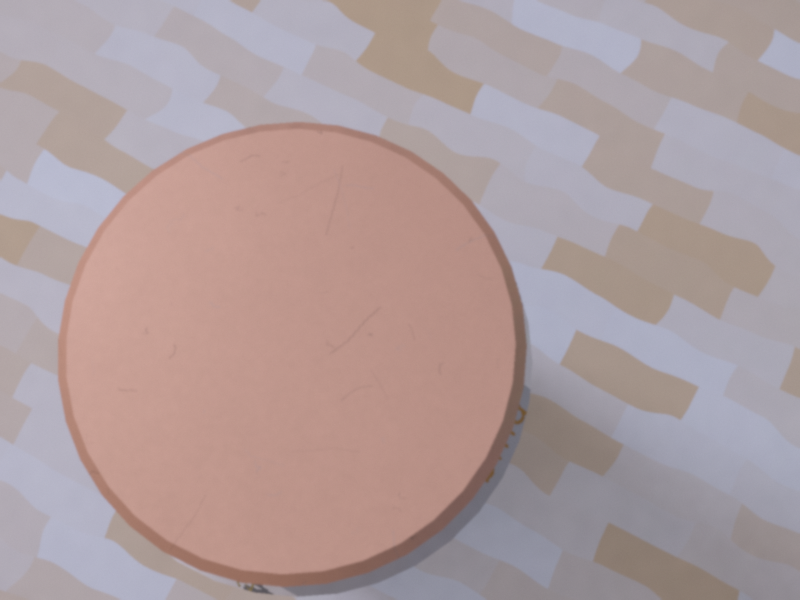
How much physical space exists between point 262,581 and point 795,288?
20.7cm

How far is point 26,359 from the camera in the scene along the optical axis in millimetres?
287

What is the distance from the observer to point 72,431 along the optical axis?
14.8 centimetres

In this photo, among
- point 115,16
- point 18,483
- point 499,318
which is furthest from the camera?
point 115,16

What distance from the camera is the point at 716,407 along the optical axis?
0.283 m

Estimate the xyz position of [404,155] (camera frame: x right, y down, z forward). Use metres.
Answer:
(0.001, -0.023, 0.156)

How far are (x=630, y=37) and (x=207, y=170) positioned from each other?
0.636 feet

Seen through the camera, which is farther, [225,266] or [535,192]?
[535,192]

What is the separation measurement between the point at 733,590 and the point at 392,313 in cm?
17.5

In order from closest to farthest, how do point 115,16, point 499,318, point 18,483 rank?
point 499,318 → point 18,483 → point 115,16

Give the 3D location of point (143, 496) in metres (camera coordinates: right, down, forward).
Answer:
(-0.038, 0.029, 0.145)

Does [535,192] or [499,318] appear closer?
[499,318]

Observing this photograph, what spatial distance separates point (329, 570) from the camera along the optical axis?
0.143 metres

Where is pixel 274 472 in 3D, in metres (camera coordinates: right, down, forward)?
(-0.019, 0.026, 0.146)

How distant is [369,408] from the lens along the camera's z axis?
0.147 metres

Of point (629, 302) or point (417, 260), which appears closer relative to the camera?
point (417, 260)

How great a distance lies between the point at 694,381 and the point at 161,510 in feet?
0.611

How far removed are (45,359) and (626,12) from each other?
20.9cm

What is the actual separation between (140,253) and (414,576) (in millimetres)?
156

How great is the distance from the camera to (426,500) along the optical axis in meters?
0.145

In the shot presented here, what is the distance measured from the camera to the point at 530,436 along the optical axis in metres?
0.282

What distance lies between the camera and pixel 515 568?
274 millimetres

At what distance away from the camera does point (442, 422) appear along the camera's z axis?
147 mm
